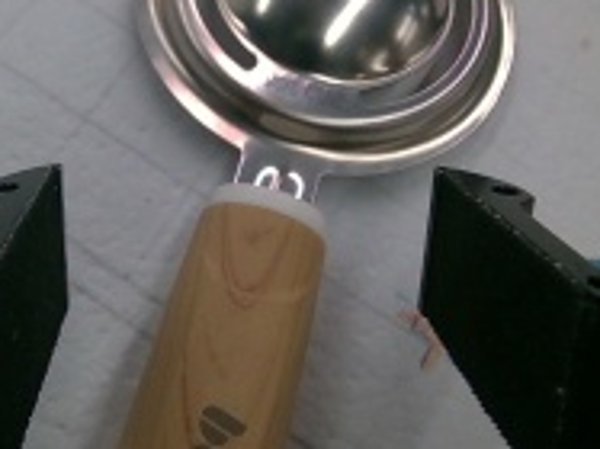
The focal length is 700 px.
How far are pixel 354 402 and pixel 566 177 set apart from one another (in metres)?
0.057

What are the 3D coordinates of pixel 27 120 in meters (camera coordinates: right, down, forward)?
(-0.050, -0.019, 0.120)

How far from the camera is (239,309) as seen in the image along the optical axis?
3.96 inches

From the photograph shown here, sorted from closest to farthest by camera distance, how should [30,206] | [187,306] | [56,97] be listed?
1. [30,206]
2. [187,306]
3. [56,97]

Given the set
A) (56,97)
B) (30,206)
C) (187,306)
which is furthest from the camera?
(56,97)

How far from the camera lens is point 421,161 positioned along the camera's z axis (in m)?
0.129

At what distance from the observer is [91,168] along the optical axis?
0.120 metres

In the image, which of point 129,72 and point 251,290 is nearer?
point 251,290

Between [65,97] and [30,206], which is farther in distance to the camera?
[65,97]

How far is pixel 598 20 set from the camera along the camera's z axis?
0.148 meters

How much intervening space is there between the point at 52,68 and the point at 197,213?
3.9 centimetres

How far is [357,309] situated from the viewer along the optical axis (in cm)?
12.2

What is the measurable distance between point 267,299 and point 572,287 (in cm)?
4.3

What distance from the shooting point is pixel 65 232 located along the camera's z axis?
112 millimetres

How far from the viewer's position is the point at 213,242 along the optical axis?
0.105 m

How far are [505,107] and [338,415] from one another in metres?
0.066

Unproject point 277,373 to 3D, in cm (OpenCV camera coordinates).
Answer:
(-0.4, 2.1, 9.9)

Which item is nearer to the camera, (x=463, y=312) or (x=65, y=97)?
(x=463, y=312)

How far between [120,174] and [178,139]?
0.041 ft

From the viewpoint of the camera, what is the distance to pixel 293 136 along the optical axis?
12.1 centimetres

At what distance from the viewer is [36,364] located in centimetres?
8.1

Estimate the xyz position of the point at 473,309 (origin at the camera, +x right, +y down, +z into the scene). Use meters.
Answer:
(0.020, 0.010, 0.090)

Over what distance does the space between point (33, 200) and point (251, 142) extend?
0.156ft
